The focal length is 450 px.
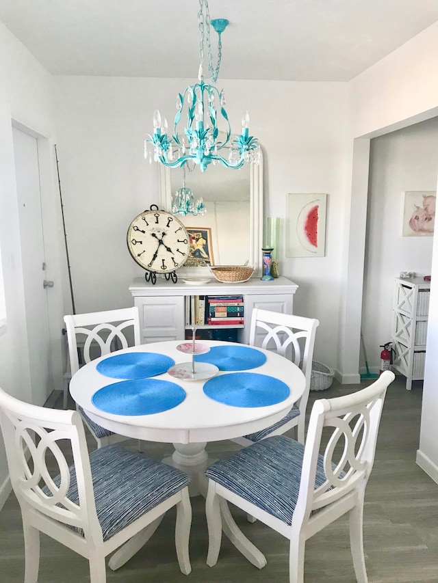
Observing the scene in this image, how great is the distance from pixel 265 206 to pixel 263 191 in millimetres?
130

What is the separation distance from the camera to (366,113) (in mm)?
3367

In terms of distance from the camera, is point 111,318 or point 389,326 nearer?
point 111,318

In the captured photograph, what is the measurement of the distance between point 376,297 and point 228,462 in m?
2.67

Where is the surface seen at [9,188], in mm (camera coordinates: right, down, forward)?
(-1178, -581, 2539)

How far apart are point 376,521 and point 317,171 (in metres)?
2.65

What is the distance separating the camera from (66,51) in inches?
115

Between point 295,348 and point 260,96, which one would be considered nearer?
point 295,348

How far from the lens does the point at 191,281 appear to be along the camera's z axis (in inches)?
139

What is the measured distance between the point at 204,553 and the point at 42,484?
830 mm

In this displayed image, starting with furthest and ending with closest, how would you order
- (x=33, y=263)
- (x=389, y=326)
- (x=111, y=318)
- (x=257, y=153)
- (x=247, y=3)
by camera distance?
(x=389, y=326)
(x=33, y=263)
(x=111, y=318)
(x=247, y=3)
(x=257, y=153)

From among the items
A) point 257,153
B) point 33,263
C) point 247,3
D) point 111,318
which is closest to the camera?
point 257,153

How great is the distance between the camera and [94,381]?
2029 millimetres

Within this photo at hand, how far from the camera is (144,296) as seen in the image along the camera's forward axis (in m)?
3.37

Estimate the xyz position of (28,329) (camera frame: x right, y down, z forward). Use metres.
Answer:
(-1.28, 0.25, 3.03)

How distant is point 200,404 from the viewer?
70.2 inches

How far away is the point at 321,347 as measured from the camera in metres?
4.02

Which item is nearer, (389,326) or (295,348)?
(295,348)

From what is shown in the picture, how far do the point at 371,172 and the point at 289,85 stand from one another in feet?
3.29

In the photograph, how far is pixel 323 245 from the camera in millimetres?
3873

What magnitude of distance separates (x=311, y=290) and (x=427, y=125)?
1686 mm

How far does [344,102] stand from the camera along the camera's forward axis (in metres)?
3.71

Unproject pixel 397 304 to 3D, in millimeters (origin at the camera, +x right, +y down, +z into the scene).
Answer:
(1572, 115, 3984)
